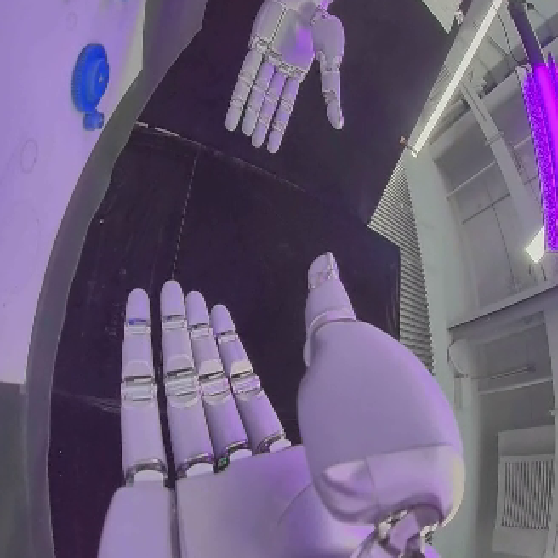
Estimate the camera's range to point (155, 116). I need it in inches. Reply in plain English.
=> From the viewpoint of this photo, point (155, 116) is 30.3 inches away.
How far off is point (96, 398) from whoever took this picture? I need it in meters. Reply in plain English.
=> Point (96, 398) is at a depth of 0.560 meters.
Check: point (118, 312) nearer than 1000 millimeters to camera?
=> yes
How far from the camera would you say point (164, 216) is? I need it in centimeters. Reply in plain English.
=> Along the camera's viewing axis, point (164, 216) is 74.2 centimeters out.
